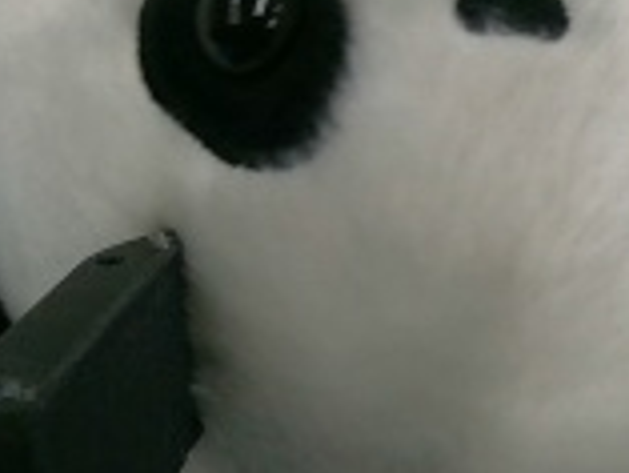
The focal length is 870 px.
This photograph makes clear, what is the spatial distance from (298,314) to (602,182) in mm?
32

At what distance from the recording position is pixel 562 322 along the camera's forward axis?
0.255 feet

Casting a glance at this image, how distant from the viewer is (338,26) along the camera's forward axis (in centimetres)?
7.8

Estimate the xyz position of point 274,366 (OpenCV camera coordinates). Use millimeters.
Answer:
(-4, 13, 89)

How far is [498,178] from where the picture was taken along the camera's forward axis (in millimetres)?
74

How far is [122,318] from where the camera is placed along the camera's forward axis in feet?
0.250

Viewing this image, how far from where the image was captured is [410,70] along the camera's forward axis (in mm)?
75

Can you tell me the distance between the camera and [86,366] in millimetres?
69

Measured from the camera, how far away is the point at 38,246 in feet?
0.326

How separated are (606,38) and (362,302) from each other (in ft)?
0.107

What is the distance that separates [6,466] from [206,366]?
0.033 metres

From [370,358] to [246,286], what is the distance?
14 millimetres

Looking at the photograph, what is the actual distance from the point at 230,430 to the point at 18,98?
0.041m

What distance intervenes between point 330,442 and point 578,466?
2.5 centimetres

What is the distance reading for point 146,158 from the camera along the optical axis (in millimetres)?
90

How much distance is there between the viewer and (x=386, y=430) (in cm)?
8.7

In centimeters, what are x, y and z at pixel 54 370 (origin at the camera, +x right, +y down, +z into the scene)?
(-1.8, 1.0, 6.6)

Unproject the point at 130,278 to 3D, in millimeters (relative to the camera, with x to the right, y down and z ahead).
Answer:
(-16, 4, 82)
